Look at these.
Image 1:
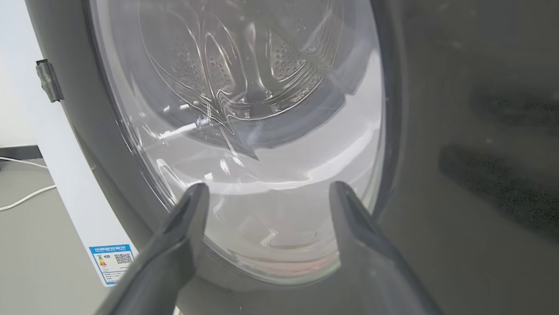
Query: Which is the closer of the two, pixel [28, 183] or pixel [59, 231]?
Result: pixel [59, 231]
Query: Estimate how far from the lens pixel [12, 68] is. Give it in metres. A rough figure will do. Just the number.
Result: 0.35
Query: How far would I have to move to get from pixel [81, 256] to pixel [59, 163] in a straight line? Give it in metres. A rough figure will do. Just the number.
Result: 0.36
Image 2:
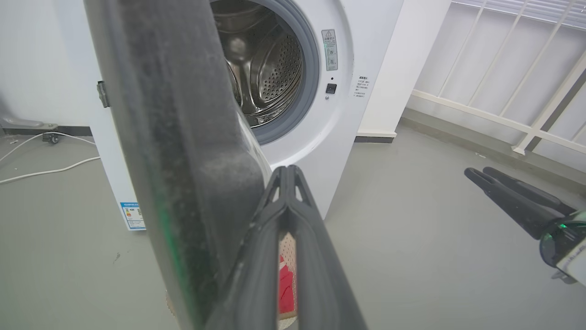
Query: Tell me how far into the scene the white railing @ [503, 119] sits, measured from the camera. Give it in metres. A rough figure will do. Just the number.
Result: 1.43
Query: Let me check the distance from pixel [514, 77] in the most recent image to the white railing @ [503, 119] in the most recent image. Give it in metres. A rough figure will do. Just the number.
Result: 0.27
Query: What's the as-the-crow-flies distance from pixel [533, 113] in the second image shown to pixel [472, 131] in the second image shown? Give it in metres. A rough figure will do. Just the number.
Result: 0.35
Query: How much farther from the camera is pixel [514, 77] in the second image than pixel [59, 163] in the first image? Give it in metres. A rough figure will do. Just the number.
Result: 0.90
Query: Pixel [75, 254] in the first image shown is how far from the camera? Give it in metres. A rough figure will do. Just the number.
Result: 0.68
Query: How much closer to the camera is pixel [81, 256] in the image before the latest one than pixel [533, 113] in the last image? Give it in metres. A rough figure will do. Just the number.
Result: 0.66
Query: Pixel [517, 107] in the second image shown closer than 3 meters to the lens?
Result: yes
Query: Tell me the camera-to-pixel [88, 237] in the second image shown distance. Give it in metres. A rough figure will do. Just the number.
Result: 0.62
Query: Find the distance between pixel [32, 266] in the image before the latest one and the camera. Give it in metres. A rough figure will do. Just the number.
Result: 0.65
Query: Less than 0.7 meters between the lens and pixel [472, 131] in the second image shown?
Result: no
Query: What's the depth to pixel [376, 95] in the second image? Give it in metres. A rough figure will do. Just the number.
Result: 1.20
